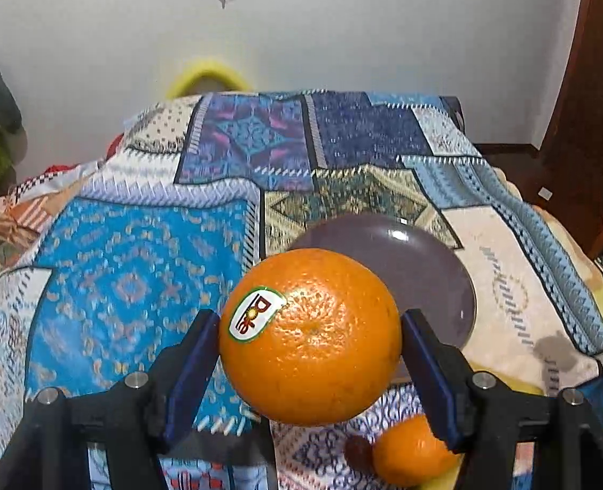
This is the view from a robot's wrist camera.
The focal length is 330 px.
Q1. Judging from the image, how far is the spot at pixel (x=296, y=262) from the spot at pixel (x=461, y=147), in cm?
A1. 55.5 centimetres

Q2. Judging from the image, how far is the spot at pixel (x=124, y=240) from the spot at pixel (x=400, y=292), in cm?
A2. 29.5 centimetres

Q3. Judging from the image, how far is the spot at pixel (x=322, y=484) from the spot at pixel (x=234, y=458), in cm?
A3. 6.6 centimetres

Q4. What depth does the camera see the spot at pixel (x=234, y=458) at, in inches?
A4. 7.9 inches

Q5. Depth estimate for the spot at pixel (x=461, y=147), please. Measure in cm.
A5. 54.0 centimetres

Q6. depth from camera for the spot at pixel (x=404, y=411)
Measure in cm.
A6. 22.9 centimetres

